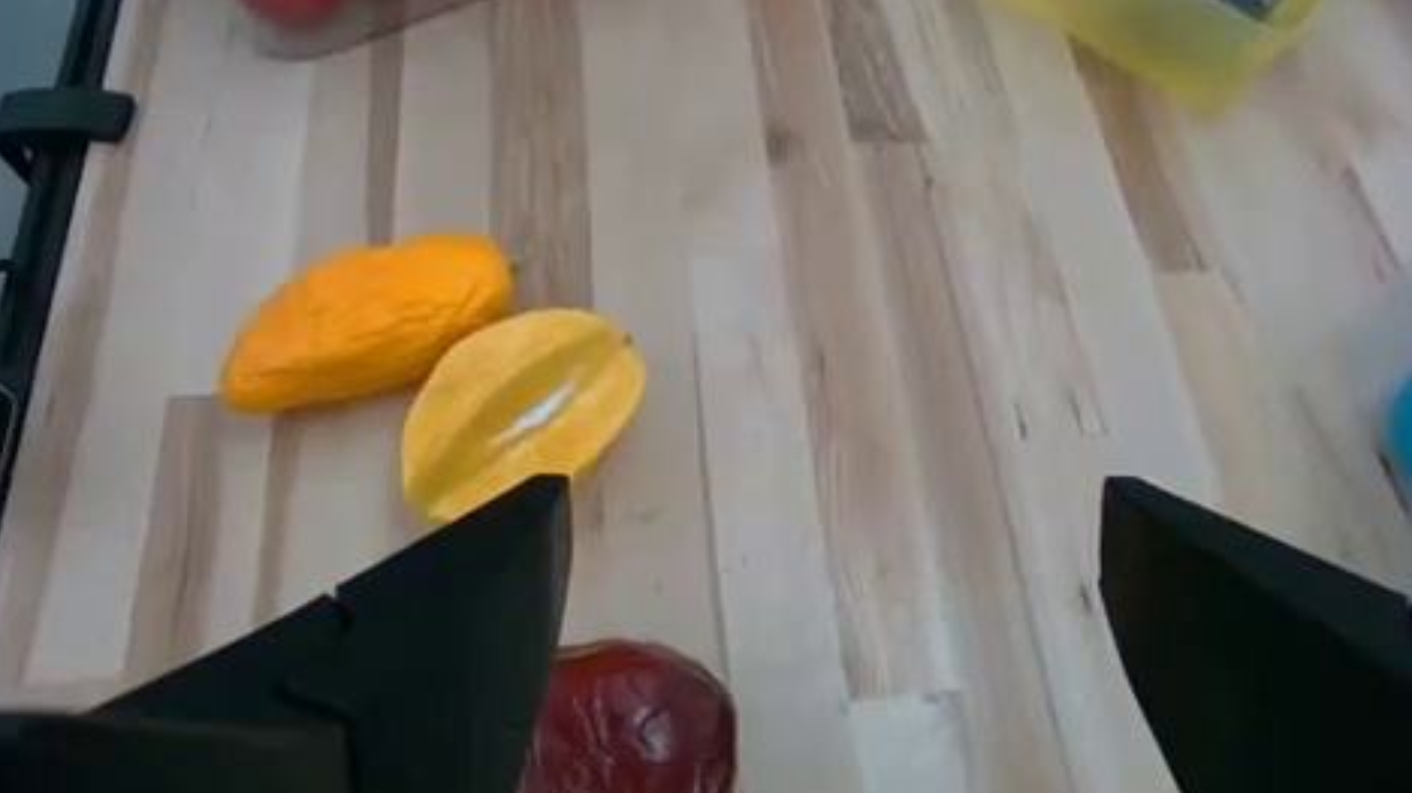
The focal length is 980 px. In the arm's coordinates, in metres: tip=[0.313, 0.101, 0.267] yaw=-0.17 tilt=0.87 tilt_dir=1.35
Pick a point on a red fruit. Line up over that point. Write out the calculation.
Red fruit: at (620, 752)
Spot straight below the gripper: (732, 759)
Error right in the picture: about -0.035 m
Error up in the picture: about 0.001 m
Picture right, in the arm's axes = (cos(yaw), sin(yaw)) = (cos(-0.17), sin(-0.17)) = (0.986, -0.169)
Picture up, in the arm's axes = (-sin(yaw), cos(yaw)) = (0.169, 0.986)
Move = error right * picture right + error up * picture up = -0.035 * (0.986, -0.169) + 0.001 * (0.169, 0.986) = (-0.034, 0.007) m
New position = tip + move = (0.313, 0.101) + (-0.034, 0.007) = (0.279, 0.108) m
Length of the move = sqrt((-0.034)^2 + 0.007^2) = 0.035 m
Lined up already (within 0.02 m)? 0.035 >= 0.02, so no
